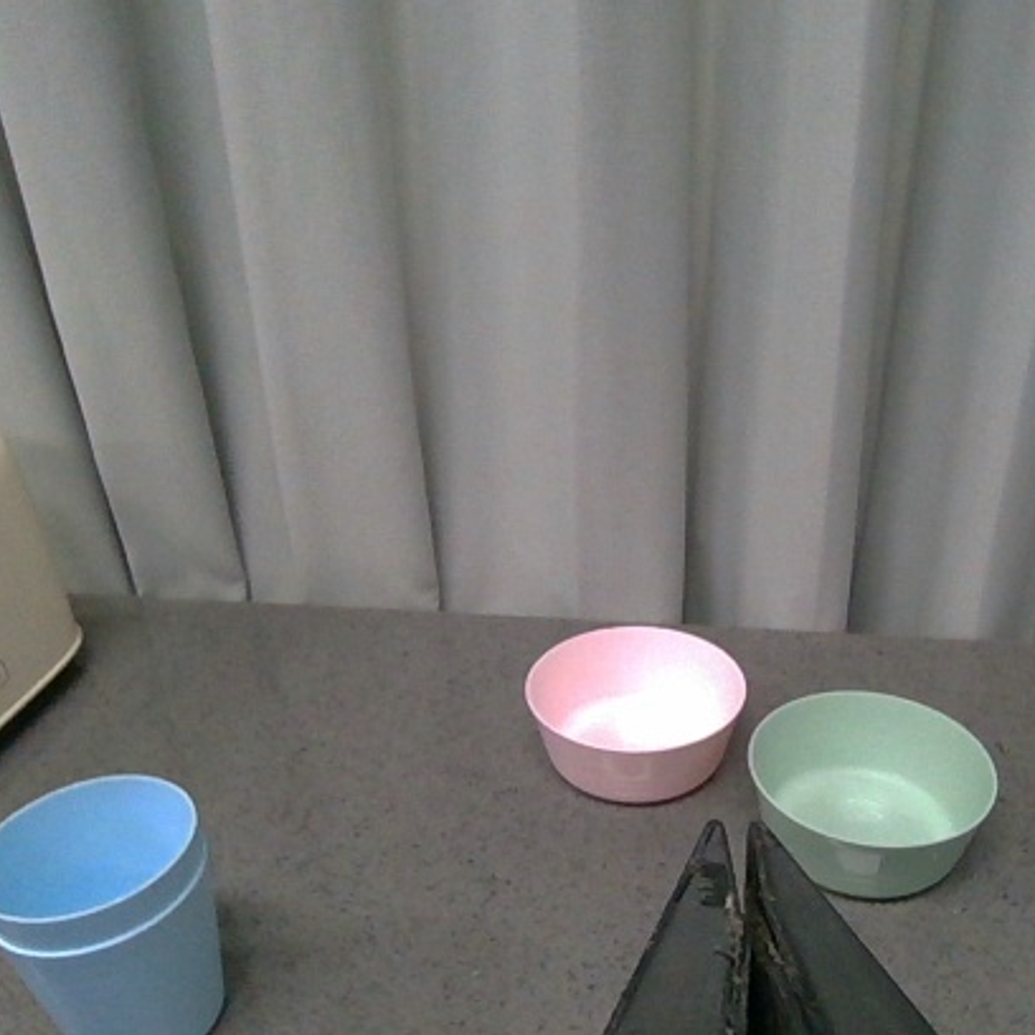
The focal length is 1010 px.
Is the green bowl at 873,785 less wide than 0.05 m?
A) Yes B) No
B) No
which way does the cup move in the image to get to the pink bowl at 632,703, up or down?
A) up B) down
A) up
Which way across the photo must the pink bowl at 632,703 be dragged so that it reaches the green bowl at 873,785? Choose right or left.
A) left B) right
B) right
